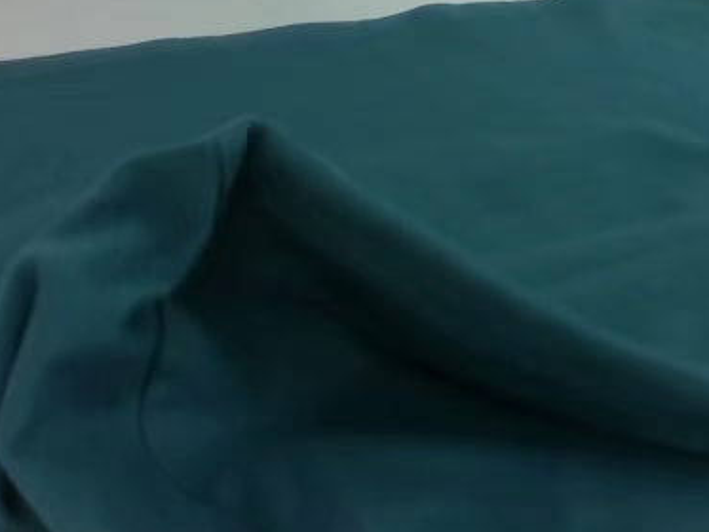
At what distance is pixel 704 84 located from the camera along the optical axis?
1.736ft

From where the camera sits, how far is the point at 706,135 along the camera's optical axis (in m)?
0.478

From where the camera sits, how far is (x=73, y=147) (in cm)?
43.0

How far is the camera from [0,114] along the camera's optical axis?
1.473ft

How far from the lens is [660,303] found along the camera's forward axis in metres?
0.363

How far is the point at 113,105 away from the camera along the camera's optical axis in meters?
0.466

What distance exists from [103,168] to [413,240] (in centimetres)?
16.6

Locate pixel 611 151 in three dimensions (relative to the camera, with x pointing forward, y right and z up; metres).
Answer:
(0.459, 0.101, 0.046)

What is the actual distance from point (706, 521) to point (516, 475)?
1.77 inches

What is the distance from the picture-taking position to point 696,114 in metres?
0.496

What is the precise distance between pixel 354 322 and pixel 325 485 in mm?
53

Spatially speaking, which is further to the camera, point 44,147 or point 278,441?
point 44,147

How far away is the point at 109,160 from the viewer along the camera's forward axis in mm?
423

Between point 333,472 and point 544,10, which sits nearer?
point 333,472

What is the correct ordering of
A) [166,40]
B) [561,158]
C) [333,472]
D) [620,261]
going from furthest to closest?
[166,40]
[561,158]
[620,261]
[333,472]

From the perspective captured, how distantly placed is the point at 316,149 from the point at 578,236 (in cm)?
10.8

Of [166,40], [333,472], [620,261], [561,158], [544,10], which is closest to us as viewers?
[333,472]

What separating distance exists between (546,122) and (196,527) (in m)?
0.277

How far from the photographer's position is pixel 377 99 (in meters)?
0.490

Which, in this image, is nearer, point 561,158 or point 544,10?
point 561,158

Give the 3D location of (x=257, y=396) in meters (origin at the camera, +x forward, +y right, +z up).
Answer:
(0.290, -0.024, -0.033)

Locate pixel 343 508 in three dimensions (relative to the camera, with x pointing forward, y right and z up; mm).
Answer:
(265, -3, -55)

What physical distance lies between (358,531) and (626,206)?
206 mm
